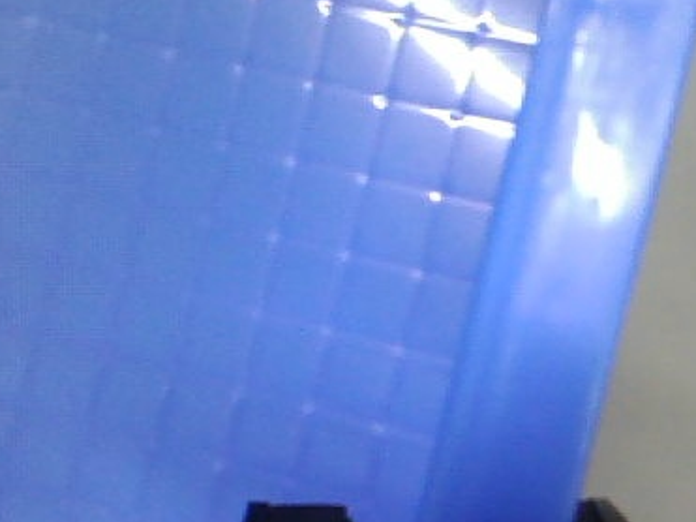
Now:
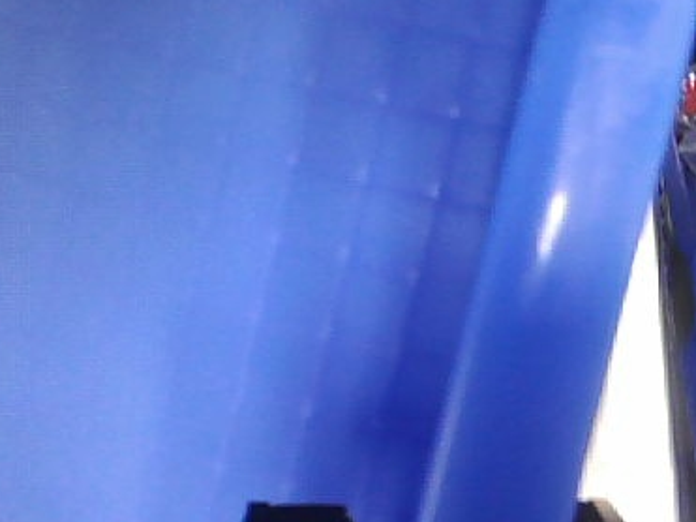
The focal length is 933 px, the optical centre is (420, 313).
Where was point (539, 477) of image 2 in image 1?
[539, 486]
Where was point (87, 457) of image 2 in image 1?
[87, 458]
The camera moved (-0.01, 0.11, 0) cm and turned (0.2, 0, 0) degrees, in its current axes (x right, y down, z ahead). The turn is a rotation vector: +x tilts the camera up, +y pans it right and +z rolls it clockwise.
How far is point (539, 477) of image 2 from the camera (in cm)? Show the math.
Same point in image 1: (539, 486)
Lens distortion: small
With the camera's turn undone = (539, 486) rotated by (-0.2, 0, 0) degrees = (539, 489)
Disparity in y = 489 − 477 = 12 px
Pixels from centre = 489 − 313 = 176 px
Depth = (focal length × move down − pixels from centre × move ahead) / disparity = (933 × 0.11 − 176 × 0) / 12 = (102.63 − 0) / 12 = 102.63 / 12 = 8.6 cm
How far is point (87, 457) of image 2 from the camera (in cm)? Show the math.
Same point in image 1: (87, 458)
Lens distortion: small
With the camera's turn undone = (87, 458) rotated by (-0.2, 0, 0) degrees = (87, 461)
Disparity in y = 461 − 457 = 4 px, too small to triangulate
Depth by eye ≈ 25.8 cm
